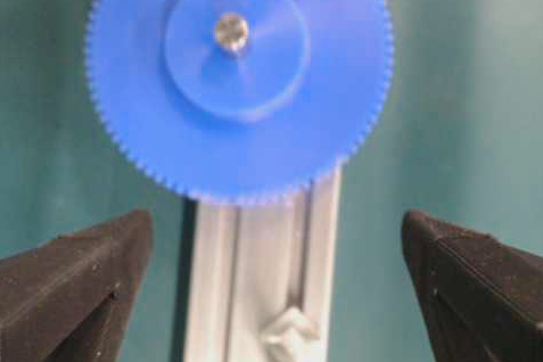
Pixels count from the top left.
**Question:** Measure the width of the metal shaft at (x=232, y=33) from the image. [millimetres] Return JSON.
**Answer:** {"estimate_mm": 14}

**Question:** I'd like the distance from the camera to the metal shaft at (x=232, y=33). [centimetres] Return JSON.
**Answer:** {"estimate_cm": 27.0}

